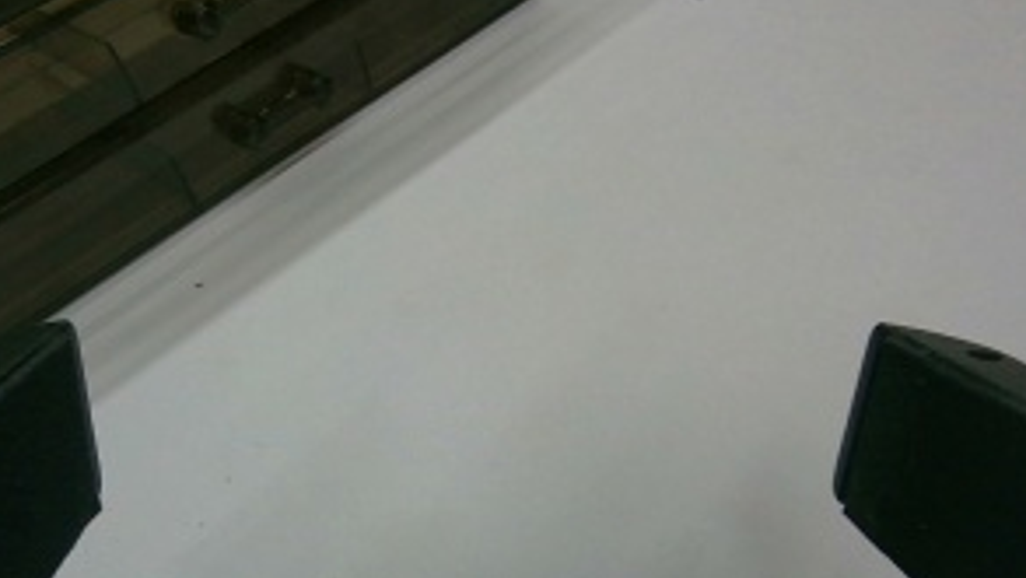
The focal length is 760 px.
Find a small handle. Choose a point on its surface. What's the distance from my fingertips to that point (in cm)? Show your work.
Where the fingertips would meet: at (481, 388), depth: about 11.2 cm
Small handle: at (250, 120), depth: about 22.6 cm
Ahead = object depth - fingertip depth = 22.6 - 11.2 = 11.4 cm
Right of the fingertips: about -5.8 cm
Down from the fingertips: about -7.8 cm
Total distance = sqrt(ahead^2 + right^2 + down^2) = sqrt(11.4^2 + (-5.8)^2 + (-7.8)^2) = 15.0 cm
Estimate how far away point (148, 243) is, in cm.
22.3
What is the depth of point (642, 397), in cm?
15.3
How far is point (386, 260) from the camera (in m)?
0.204
